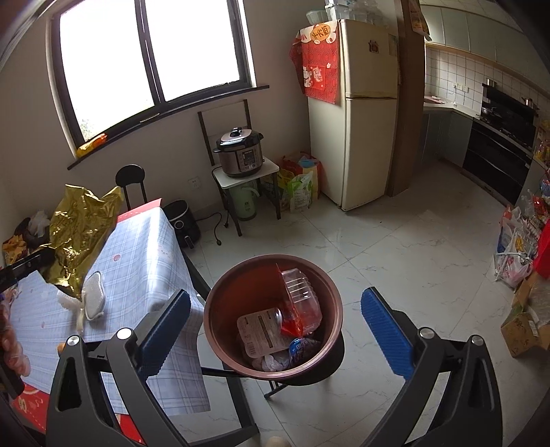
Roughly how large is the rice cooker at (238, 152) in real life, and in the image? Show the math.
Actual span ≈ 28.3 cm
Endpoints: (215, 153), (262, 152)
Span in pixels = √((262 - 215)² + (153 - 152)²) = 47 px
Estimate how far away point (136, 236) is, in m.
0.523
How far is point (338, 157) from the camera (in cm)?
133.8
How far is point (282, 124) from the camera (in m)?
1.537
